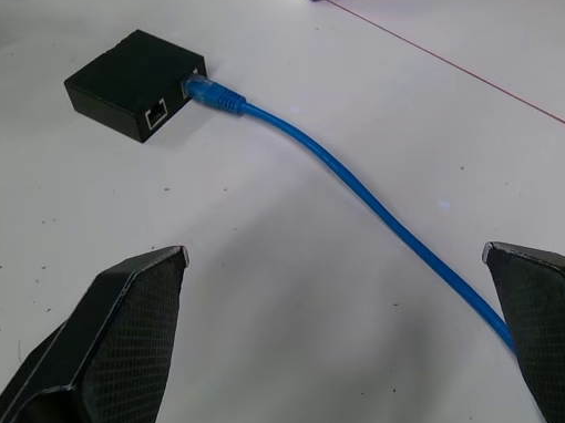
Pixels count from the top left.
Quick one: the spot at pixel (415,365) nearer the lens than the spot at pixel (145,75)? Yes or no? Yes.
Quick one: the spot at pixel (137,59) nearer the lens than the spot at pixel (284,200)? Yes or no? No.
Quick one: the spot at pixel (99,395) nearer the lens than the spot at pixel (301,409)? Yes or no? Yes.
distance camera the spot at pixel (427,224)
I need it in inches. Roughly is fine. Roughly 7 inches.
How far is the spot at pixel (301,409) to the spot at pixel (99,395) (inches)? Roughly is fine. I get 4 inches.
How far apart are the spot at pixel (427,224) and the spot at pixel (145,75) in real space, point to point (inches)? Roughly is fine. The distance is about 6 inches.
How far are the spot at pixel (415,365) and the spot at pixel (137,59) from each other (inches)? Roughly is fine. My estimate is 8 inches.
